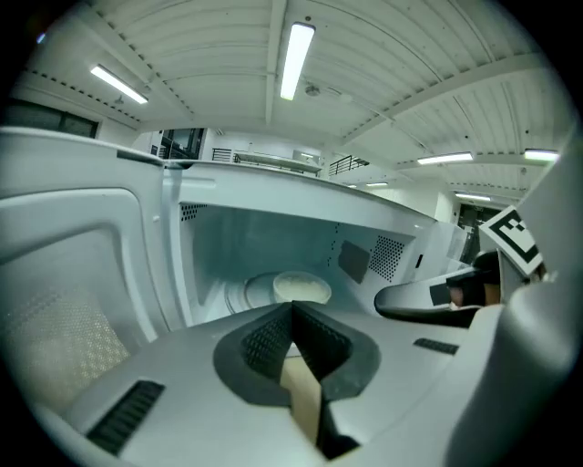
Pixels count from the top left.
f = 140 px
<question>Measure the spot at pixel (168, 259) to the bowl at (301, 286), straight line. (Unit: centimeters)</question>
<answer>approx 20.0 cm</answer>
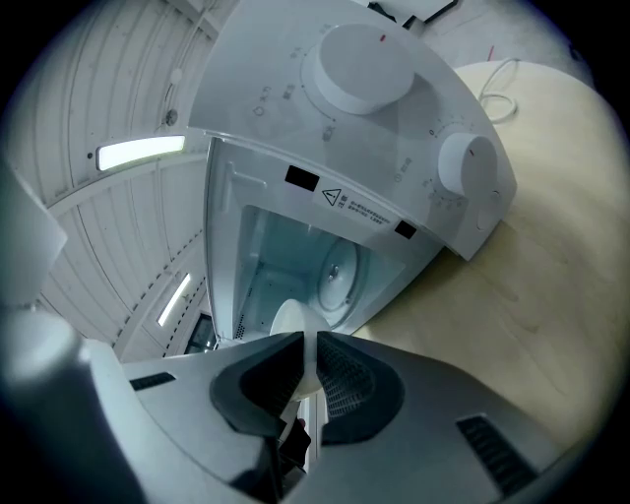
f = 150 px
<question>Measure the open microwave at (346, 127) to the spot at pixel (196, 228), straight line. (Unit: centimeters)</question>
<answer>approx 411.9 cm</answer>
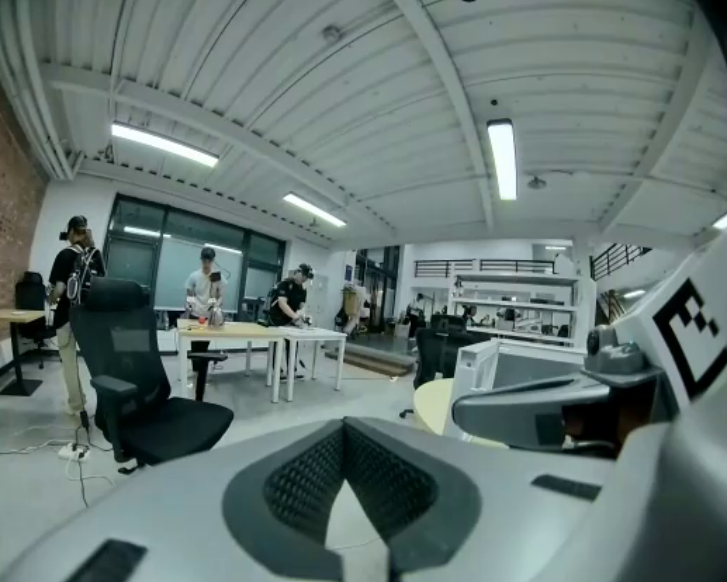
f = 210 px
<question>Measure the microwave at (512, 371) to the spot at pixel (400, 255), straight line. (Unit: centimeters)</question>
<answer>approx 511.3 cm</answer>
